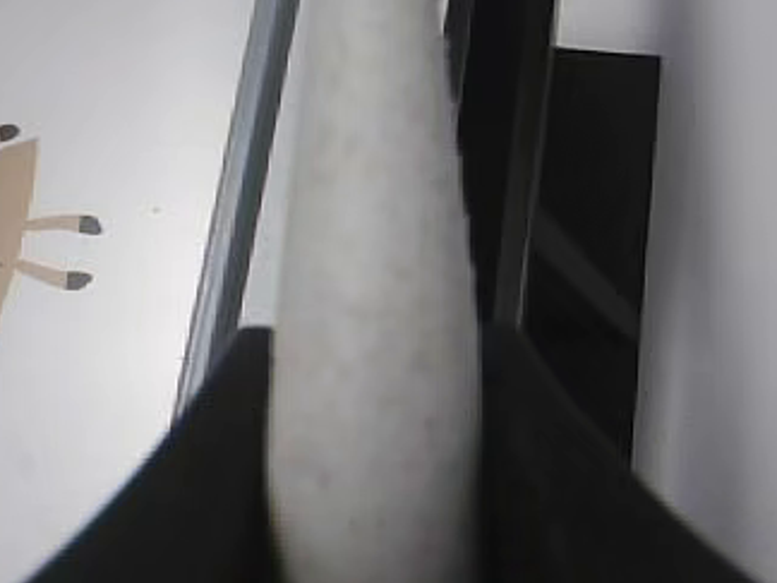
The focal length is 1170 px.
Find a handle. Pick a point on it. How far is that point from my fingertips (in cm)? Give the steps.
Where the fingertips would meet: pixel (378, 421), depth ≈ 12.1 cm
Handle: pixel (375, 267), depth ≈ 9.4 cm
Ahead = object depth − fingertip depth = 9.4 − 12.1 = -2.7 cm
Right of the fingertips ≈ 0.0 cm
Down from the fingertips ≈ -1.8 cm
Straight-line distance = √(ahead² + right² + down²) = √((-2.7)² + 0.0² + (-1.8)²) = 3.2 cm
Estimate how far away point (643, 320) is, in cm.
31.5
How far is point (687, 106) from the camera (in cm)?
32.8
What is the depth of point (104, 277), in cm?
32.7
